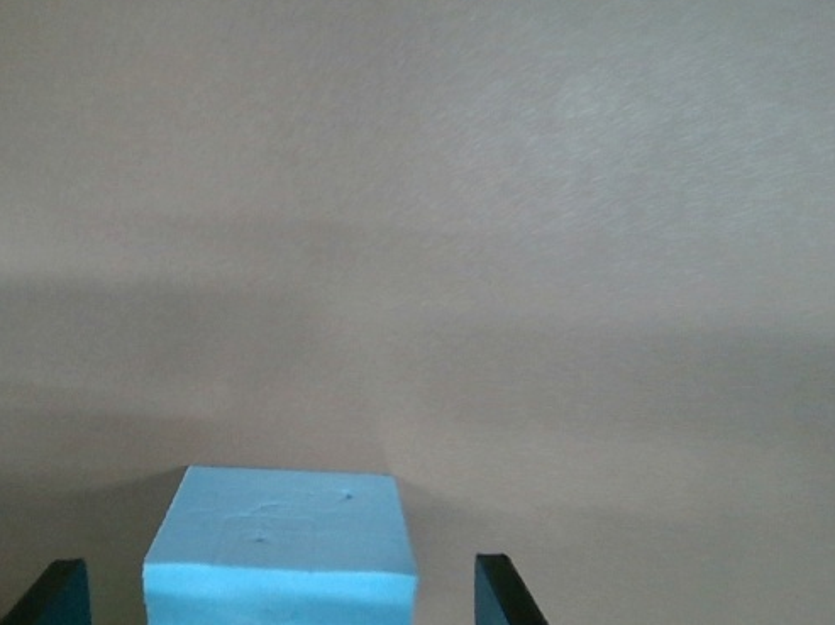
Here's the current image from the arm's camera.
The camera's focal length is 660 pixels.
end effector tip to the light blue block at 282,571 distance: 3.0 centimeters
